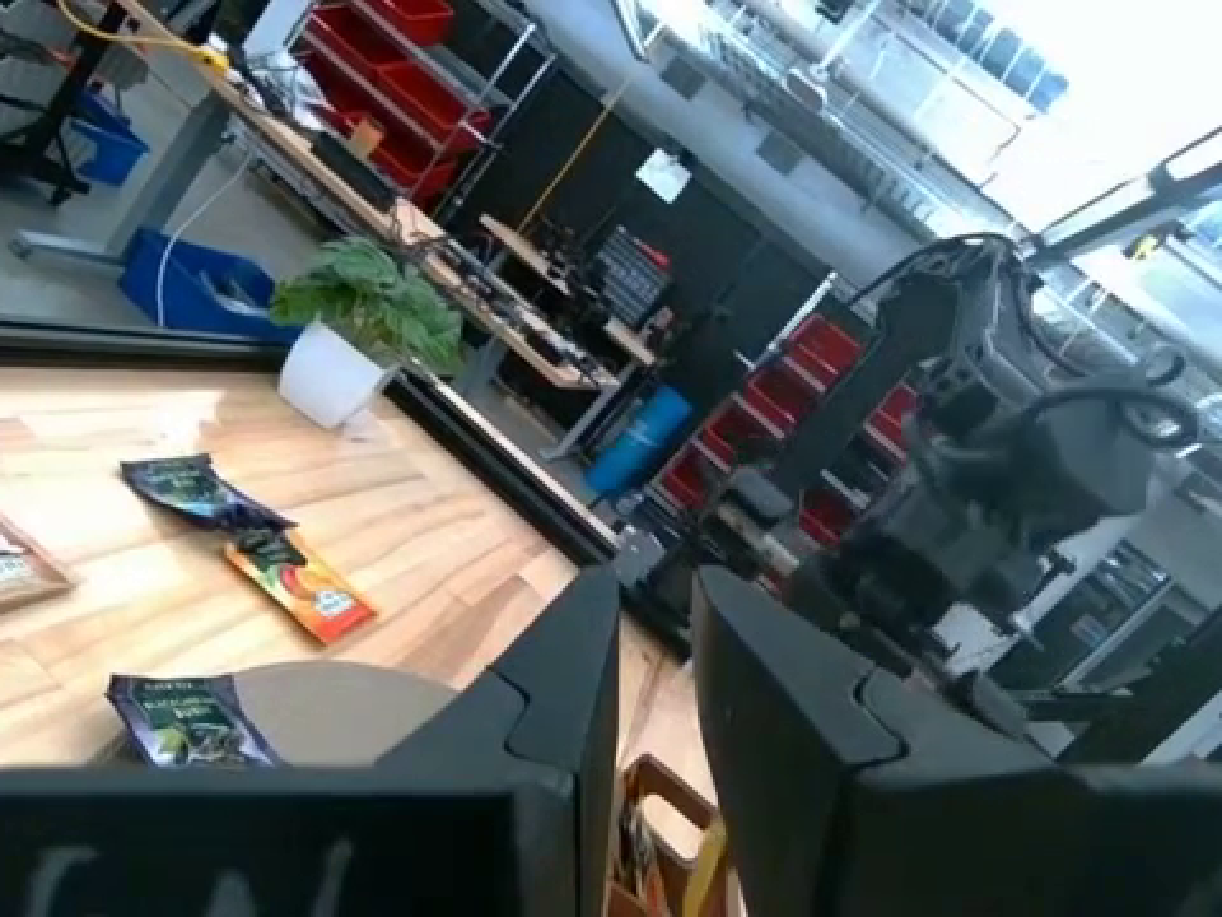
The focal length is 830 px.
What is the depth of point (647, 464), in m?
4.67
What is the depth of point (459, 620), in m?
0.53
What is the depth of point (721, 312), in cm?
461.7
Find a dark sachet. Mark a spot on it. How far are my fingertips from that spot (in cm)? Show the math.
Where the fingertips would meet: at (658, 610), depth ≈ 11.0 cm
Dark sachet: at (182, 485), depth ≈ 43.7 cm
Forward = object depth − fingertip depth = 43.7 − 11.0 = 32.7 cm
Right of the fingertips ≈ -22.3 cm
Down from the fingertips ≈ -0.9 cm
Straight-line distance = √(forward² + right² + down²) = √(32.7² + (-22.3)² + (-0.9)²) = 39.6 cm
